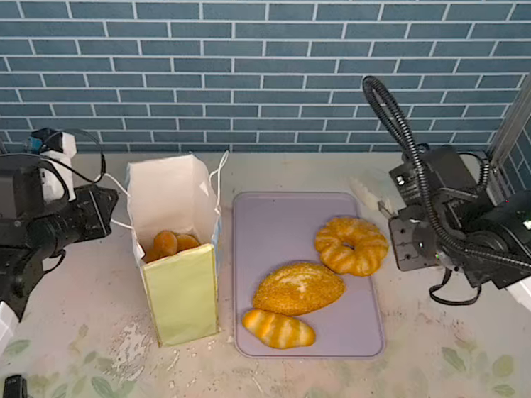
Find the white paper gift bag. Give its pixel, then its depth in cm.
(167, 194), 88.6 cm
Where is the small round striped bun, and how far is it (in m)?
(171, 242), 0.982 m
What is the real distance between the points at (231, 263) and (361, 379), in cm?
32.1
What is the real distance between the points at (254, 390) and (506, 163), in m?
0.84
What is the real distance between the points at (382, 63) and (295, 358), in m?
0.62
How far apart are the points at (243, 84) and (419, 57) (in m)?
0.37
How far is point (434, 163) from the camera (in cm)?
50.8
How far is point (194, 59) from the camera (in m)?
1.09
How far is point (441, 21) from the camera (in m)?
1.02
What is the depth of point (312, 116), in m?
1.20
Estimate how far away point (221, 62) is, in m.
1.09
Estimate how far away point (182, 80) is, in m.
1.13
